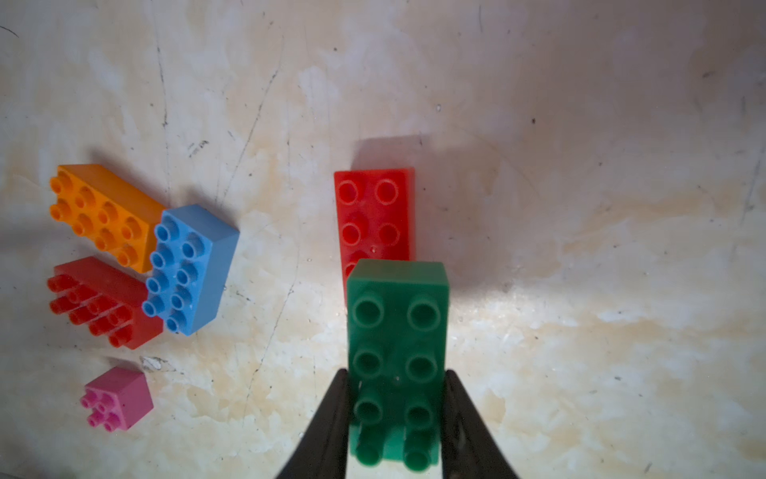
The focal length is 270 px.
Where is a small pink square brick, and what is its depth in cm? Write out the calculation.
Position in the image: (118, 398)
Edge pixels: (106, 372), (127, 429)
Span in the image = sqrt((127 - 106)^2 + (429 - 372)^2) = 61 px
Physical span ≈ 4.3 cm
Depth = focal length * physical span / span in the image = 270 * 4.3 / 61 = 19.0 cm
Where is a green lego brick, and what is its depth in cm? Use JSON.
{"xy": [398, 352], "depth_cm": 8.4}
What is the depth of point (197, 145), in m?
0.149
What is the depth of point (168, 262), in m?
0.144
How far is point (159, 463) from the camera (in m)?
0.233
